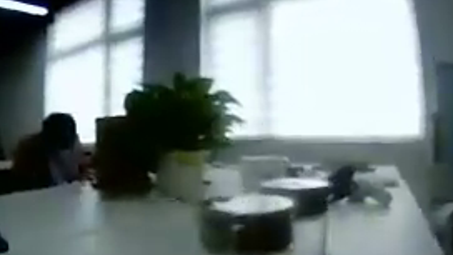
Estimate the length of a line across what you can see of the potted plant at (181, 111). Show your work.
Physical size ≈ 31.4 cm
Endpoints: (152, 169), (199, 77)
Apparent size = √((199 - 152)² + (169 - 77)²) = 103 px
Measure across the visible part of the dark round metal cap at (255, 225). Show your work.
Physical size ≈ 5.0 cm
Endpoints: (200, 225), (292, 225)
Apparent size = 292 - 200 = 92 px
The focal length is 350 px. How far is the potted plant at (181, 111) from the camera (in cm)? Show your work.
Distance = focal length × physical size / apparent size = 350 × 31.4 / 103 = 106.7 cm
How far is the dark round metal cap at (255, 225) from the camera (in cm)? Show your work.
Distance = focal length × physical size / apparent size = 350 × 5.0 / 92 = 19.0 cm
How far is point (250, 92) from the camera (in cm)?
272.6
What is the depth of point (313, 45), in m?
2.413
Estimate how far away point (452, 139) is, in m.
1.672
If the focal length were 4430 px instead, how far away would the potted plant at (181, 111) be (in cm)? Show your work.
Distance = focal length × physical size / apparent size = 4430 × 31.4 / 103 = 1350.5 cm
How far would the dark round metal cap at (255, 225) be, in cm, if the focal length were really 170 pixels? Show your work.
Distance = focal length × physical size / apparent size = 170 × 5.0 / 92 = 9.2 cm
